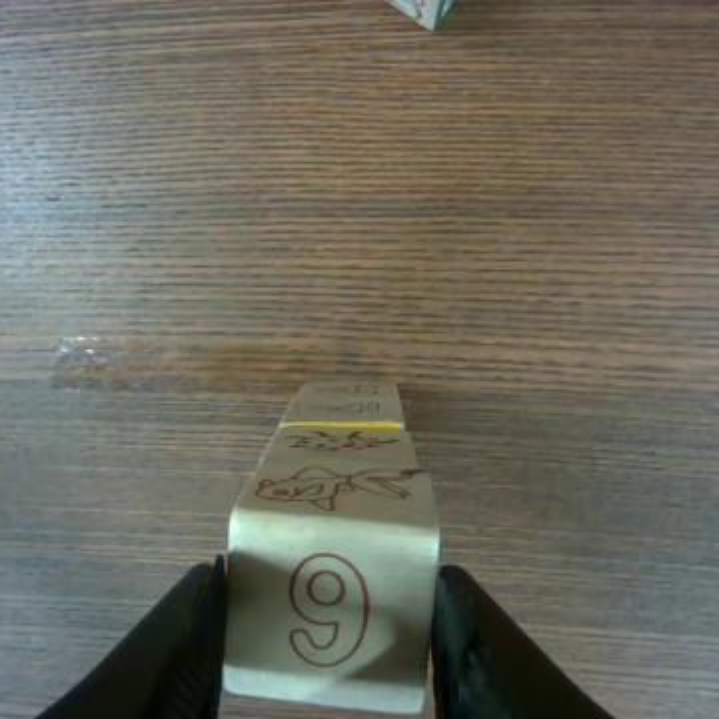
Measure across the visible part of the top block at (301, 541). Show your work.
Physical size ≈ 3.0 cm
Opposite edges: (226, 537), (437, 551)
Size in the image = sqrt((437 - 226)^2 + (551 - 537)^2) = 211 px
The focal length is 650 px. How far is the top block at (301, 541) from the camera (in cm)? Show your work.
Depth = focal length * physical size / size in the image = 650 * 3.0 / 211 = 9.2 cm
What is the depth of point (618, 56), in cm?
19.1
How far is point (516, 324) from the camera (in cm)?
20.5
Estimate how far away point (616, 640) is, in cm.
21.7
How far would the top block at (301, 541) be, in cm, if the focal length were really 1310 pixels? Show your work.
Depth = focal length * physical size / size in the image = 1310 * 3.0 / 211 = 18.6 cm
